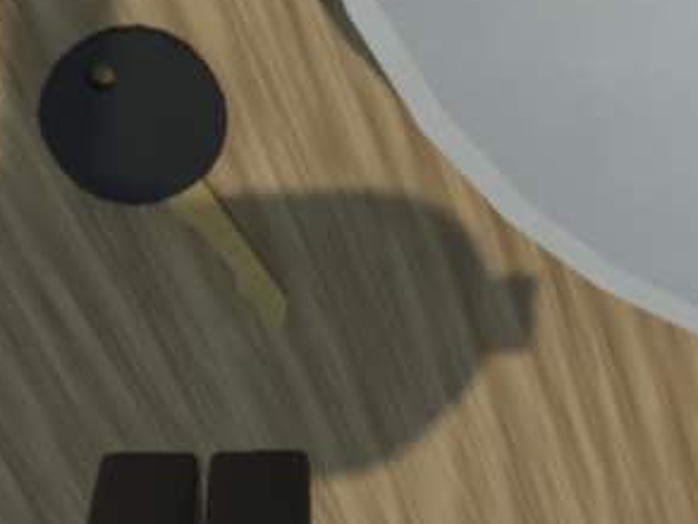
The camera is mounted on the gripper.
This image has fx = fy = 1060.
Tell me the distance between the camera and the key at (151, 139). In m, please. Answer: 0.152 m
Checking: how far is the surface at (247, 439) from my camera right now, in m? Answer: 0.187 m
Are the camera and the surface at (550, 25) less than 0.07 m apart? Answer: no
